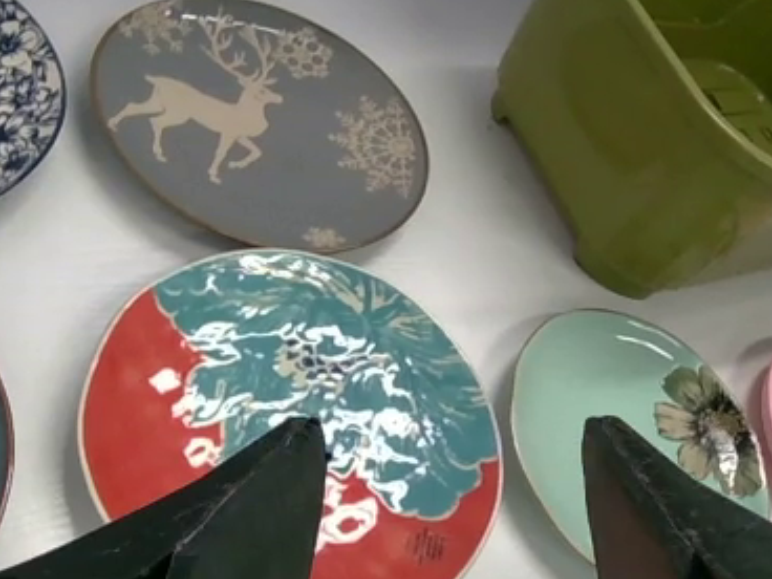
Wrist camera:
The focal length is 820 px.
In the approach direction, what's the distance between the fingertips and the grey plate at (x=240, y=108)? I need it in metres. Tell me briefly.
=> About 0.363 m.
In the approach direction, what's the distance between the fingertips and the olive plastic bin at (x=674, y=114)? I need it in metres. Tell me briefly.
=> About 0.332 m.
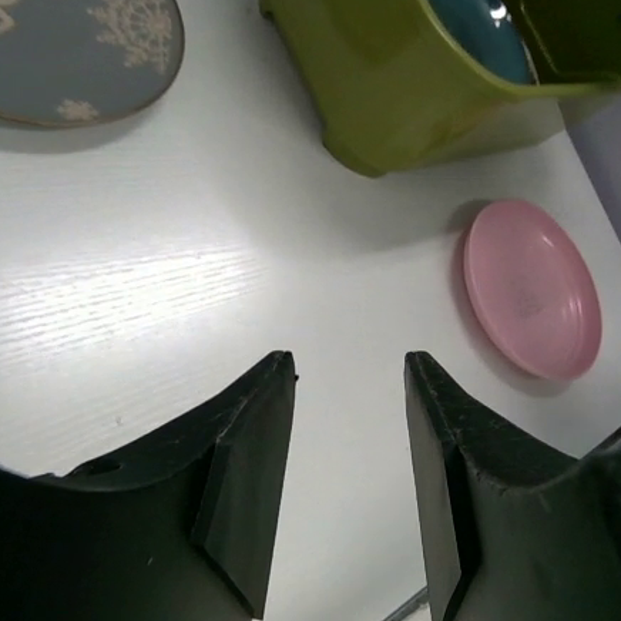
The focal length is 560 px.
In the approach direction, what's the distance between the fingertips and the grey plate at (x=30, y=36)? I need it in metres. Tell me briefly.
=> About 0.285 m.
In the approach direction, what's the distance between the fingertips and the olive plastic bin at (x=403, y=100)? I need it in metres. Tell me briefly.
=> About 0.298 m.
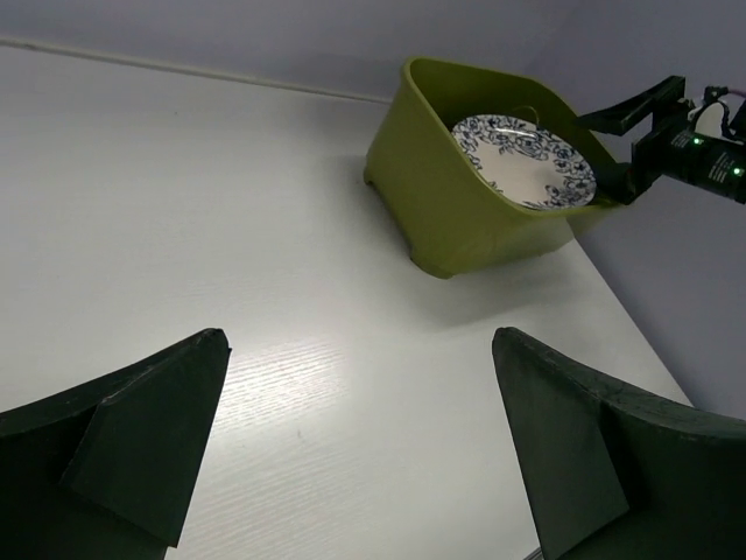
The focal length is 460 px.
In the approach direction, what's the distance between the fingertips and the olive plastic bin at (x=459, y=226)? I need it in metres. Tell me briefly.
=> About 0.314 m.
